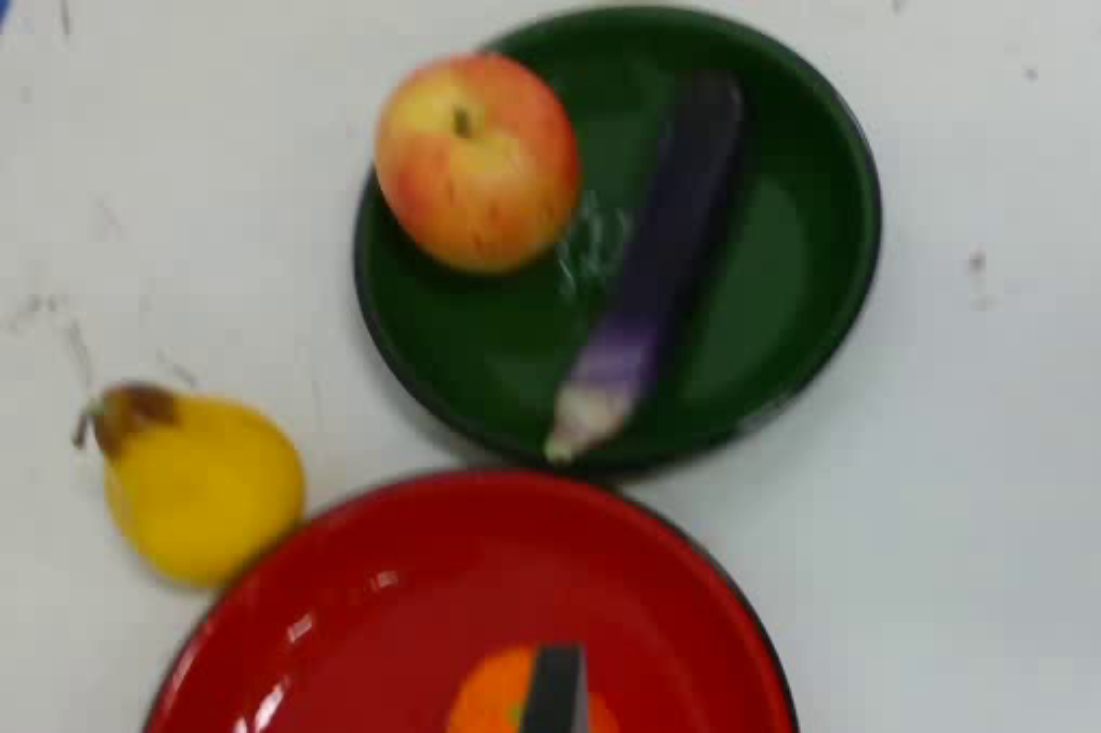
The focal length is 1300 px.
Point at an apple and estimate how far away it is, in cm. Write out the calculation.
Location: (476, 161)
Endpoints: (430, 66), (527, 259)
Apparent size = √((527 − 430)² + (259 − 66)²) = 216 px
True size ≈ 8.2 cm
Depth = focal length × true size ÷ apparent size = 1300 × 8.2 ÷ 216 = 49.4 cm
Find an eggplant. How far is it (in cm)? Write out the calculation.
Location: (680, 228)
Endpoints: (621, 261), (694, 289)
Apparent size = √((694 − 621)² + (289 − 261)²) = 78 px
True size ≈ 3.1 cm
Depth = focal length × true size ÷ apparent size = 1300 × 3.1 ÷ 78 = 51.7 cm
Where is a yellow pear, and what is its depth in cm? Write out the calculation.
Location: (204, 474)
Endpoints: (107, 389), (265, 547)
Apparent size = √((265 − 107)² + (547 − 389)²) = 223 px
True size ≈ 7.8 cm
Depth = focal length × true size ÷ apparent size = 1300 × 7.8 ÷ 223 = 45.5 cm
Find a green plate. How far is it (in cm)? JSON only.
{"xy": [481, 347], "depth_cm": 54.5}
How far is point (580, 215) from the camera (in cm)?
56.5
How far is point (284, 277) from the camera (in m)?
0.575
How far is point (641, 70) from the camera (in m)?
0.574
